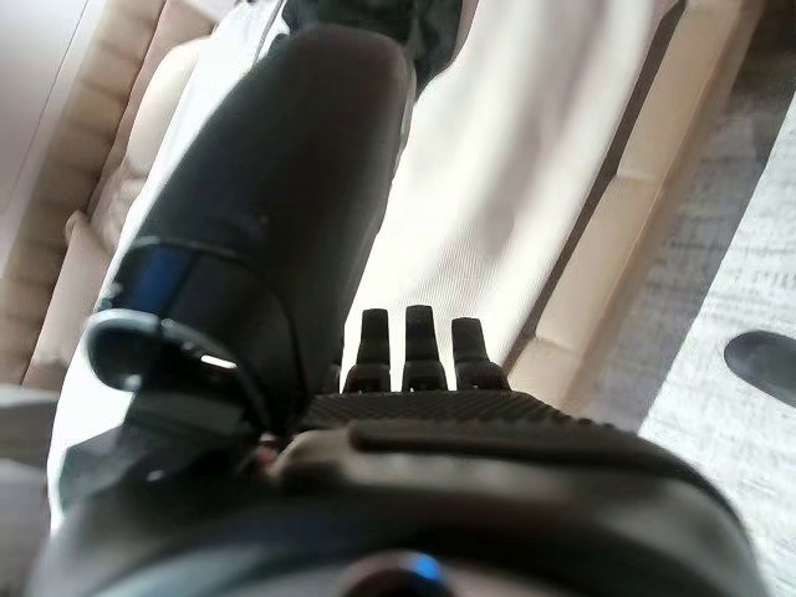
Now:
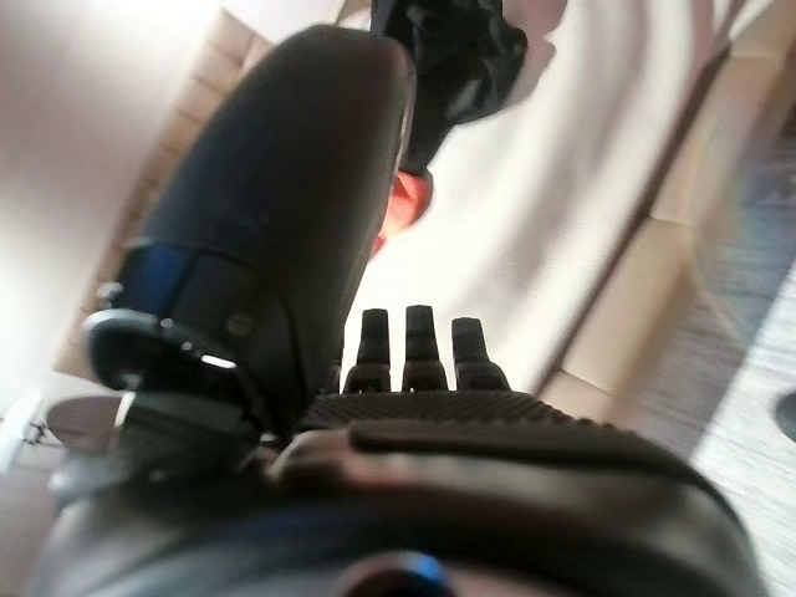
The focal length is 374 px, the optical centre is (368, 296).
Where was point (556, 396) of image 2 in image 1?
[527, 364]
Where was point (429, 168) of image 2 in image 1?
hidden
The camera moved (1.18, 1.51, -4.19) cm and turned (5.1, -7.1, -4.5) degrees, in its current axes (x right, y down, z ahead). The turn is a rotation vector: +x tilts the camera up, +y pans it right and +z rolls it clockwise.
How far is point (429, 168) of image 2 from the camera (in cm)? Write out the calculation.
In image 1: hidden, so can't triangulate
Estimated depth ≈ 48.8 cm
